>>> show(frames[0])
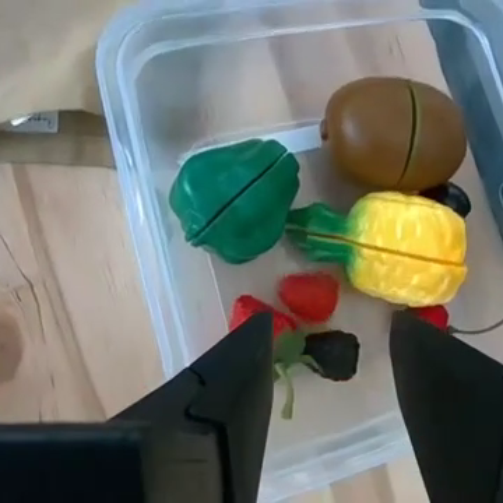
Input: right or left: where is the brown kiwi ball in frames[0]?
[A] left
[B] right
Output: B
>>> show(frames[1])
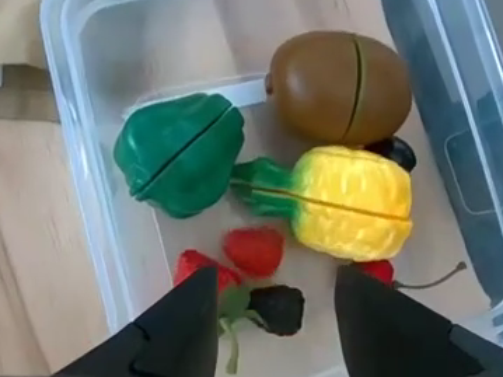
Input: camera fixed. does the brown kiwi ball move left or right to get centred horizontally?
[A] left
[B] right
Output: A
